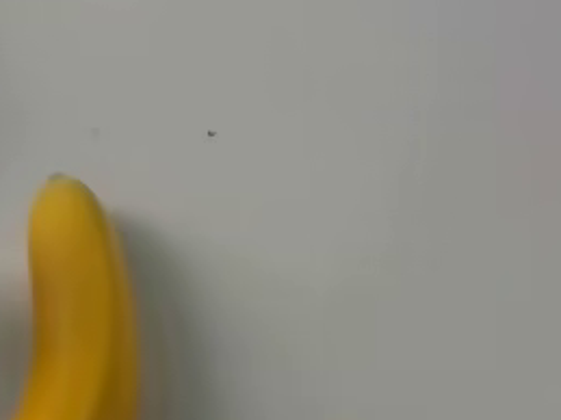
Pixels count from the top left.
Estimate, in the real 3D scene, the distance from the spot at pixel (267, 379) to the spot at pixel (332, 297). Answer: 45 millimetres
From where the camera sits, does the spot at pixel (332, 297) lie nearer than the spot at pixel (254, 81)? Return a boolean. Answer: True
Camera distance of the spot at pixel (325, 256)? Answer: 500 millimetres
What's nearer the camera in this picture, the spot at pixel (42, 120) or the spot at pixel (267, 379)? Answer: The spot at pixel (267, 379)
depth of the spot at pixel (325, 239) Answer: 507 millimetres
